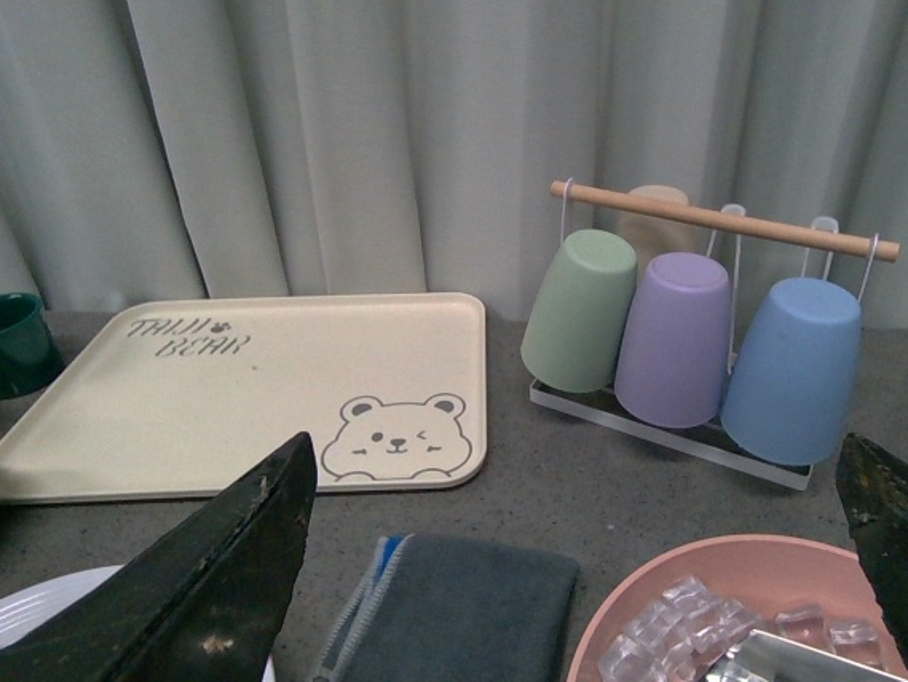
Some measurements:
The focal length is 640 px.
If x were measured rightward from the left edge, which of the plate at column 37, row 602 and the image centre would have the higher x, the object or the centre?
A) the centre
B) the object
A
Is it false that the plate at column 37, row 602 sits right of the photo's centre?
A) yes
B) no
A
